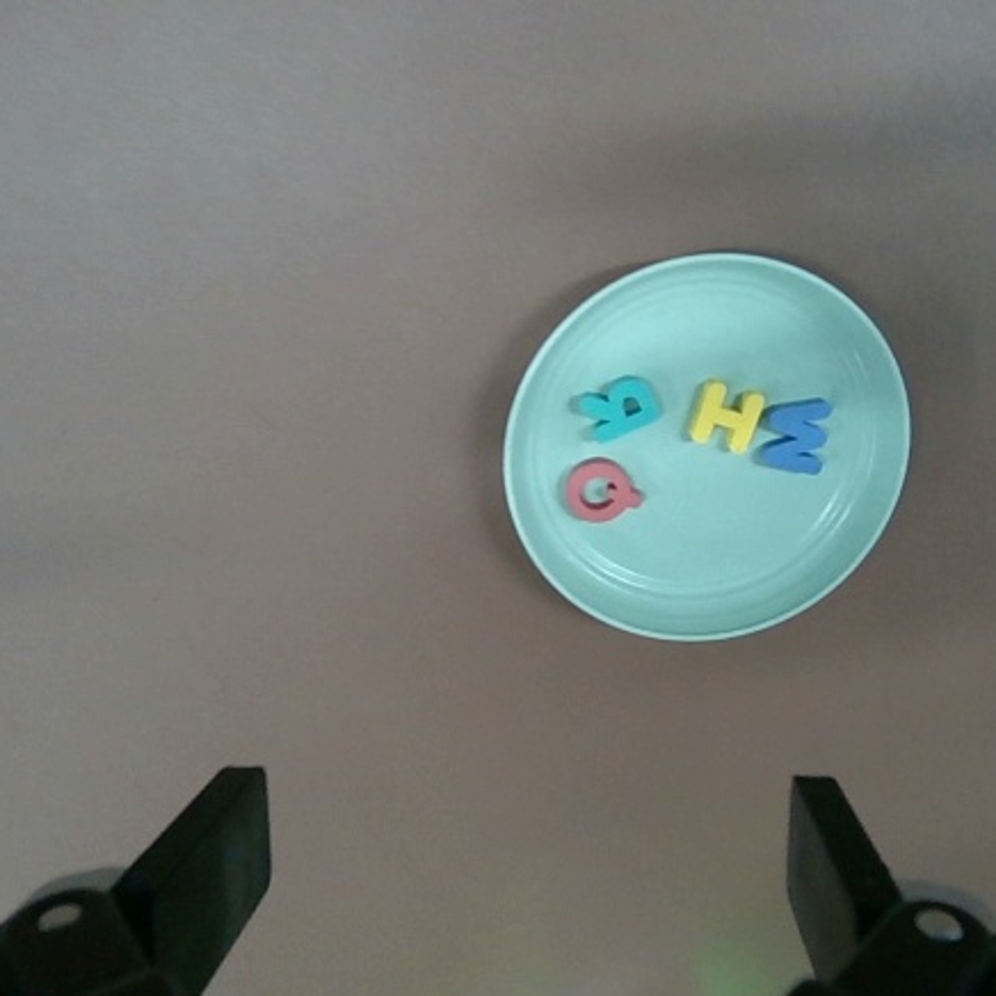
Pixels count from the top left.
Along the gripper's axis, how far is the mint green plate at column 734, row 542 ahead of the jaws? The mint green plate at column 734, row 542: 30.9 centimeters.
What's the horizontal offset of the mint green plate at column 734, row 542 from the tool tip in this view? About 8.8 centimeters right, I think.
